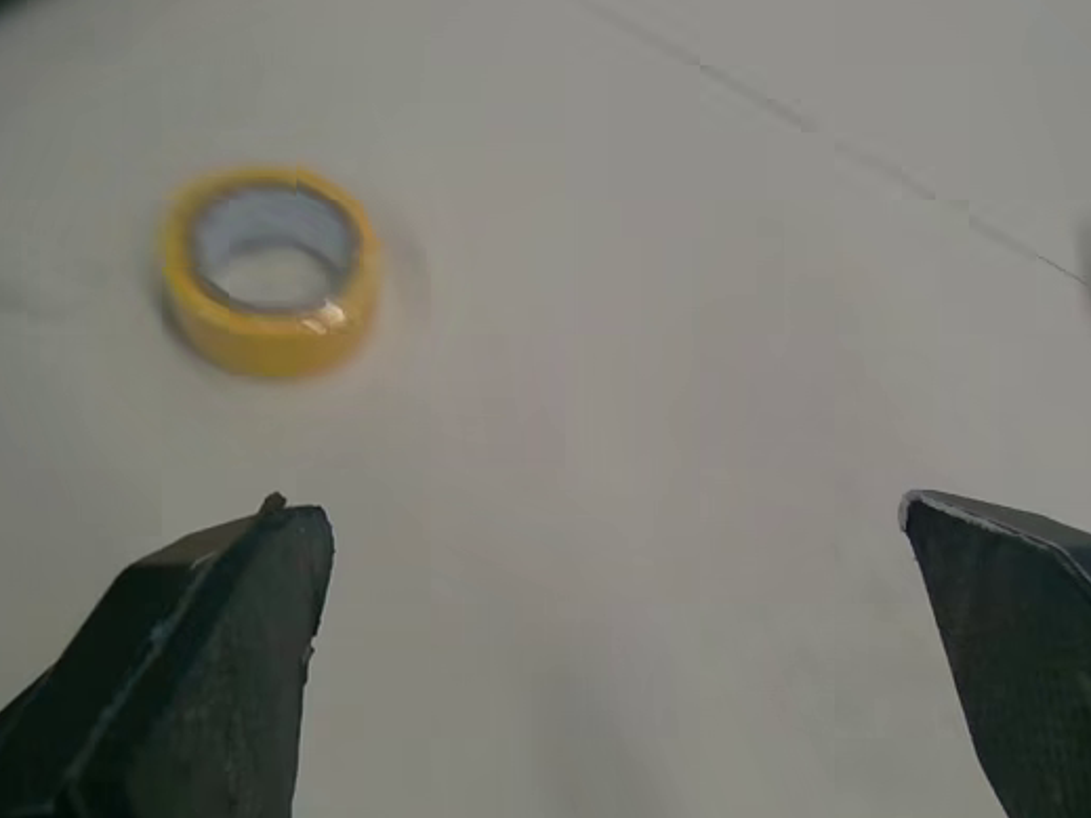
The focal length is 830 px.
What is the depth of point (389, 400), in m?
0.180
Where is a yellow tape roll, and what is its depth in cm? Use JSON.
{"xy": [236, 213], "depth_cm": 18.6}
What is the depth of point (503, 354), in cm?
19.2
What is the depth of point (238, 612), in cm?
7.1
